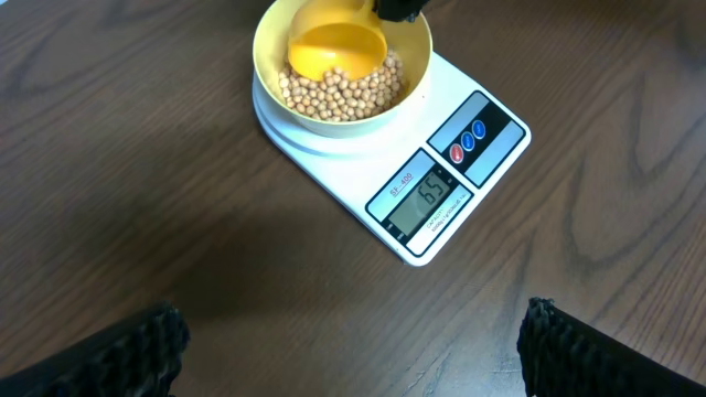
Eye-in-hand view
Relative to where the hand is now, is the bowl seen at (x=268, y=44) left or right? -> Left
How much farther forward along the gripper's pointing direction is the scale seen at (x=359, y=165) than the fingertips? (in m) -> 0.185 m
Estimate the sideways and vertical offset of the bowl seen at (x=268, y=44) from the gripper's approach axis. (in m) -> 0.060 m left, then 0.059 m up
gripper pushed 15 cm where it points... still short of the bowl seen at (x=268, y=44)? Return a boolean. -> True
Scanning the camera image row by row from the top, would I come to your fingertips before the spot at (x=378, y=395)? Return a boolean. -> True
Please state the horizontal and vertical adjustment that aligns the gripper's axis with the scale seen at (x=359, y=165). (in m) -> 0.003 m right, then 0.025 m down
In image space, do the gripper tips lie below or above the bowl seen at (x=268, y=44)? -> Below
